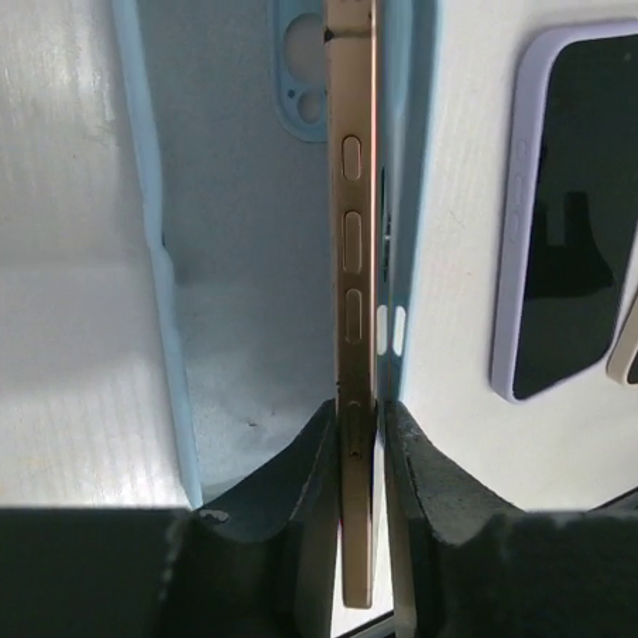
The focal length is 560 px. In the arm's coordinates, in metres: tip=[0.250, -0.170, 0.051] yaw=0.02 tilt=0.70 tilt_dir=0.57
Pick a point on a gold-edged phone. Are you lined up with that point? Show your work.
Gold-edged phone: at (352, 20)
Going straight down, the gripper lands at: (278, 351)
Gap right in the picture: about -0.010 m (as if seen from straight overhead; perspective puts the point's pixel right of the landing spot)
Gap up in the picture: about 0.091 m
Picture right, in the arm's axes = (cos(yaw), sin(yaw)) = (cos(0.02), sin(0.02)) = (1.000, 0.020)
Picture up, in the arm's axes = (-sin(yaw), cos(yaw)) = (-0.020, 1.000)
Move = gap right * picture right + gap up * picture up = -0.010 * (1.000, 0.020) + 0.091 * (-0.020, 1.000) = (-0.012, 0.091) m
Target = tip + move = (0.250, -0.170) + (-0.012, 0.091) = (0.238, -0.079) m
Length of the move = sqrt((-0.012)^2 + 0.091^2) = 0.092 m
Lined up (within 0.02 m)? 0.092 >= 0.02, so no
